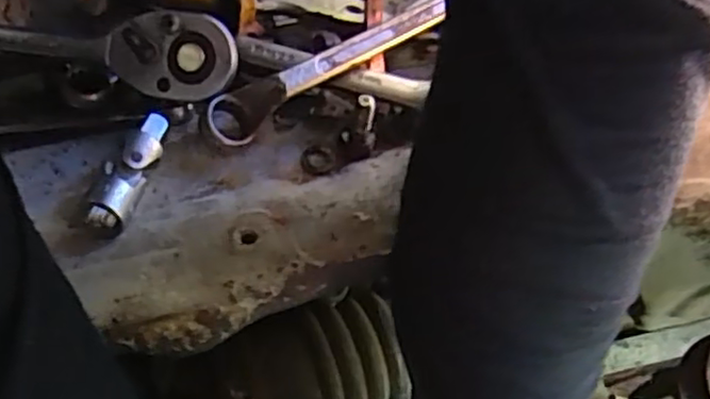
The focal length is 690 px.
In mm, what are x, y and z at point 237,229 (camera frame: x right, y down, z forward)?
(-57, 14, 323)

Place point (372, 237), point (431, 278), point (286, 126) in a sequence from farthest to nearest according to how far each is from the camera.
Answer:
point (286, 126), point (372, 237), point (431, 278)

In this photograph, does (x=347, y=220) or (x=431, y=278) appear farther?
(x=347, y=220)

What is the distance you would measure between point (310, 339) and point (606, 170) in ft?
0.714

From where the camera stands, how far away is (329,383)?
41.5cm

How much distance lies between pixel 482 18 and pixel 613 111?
5.8 centimetres

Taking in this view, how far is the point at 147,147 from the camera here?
337 mm

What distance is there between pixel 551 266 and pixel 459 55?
0.090m

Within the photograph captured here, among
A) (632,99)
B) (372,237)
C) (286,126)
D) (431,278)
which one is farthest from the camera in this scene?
(286,126)

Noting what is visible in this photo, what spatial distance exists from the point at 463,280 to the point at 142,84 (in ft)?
0.631

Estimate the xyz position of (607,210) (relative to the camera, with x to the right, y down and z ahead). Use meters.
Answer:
(0.088, 0.006, 0.268)

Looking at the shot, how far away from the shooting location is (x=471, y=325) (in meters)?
0.282

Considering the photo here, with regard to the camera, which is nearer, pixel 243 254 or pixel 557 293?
pixel 557 293

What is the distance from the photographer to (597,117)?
0.264 meters

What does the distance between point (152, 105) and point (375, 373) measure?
0.209m

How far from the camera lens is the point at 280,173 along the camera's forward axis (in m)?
0.363

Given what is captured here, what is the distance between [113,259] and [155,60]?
4.36 inches

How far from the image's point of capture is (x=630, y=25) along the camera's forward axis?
259 mm

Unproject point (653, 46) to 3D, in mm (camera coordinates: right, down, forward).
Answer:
(97, -49, 260)

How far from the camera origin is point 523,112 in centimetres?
26.7

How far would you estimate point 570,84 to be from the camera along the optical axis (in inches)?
10.31

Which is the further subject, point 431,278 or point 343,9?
point 343,9

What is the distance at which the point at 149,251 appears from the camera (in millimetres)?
312
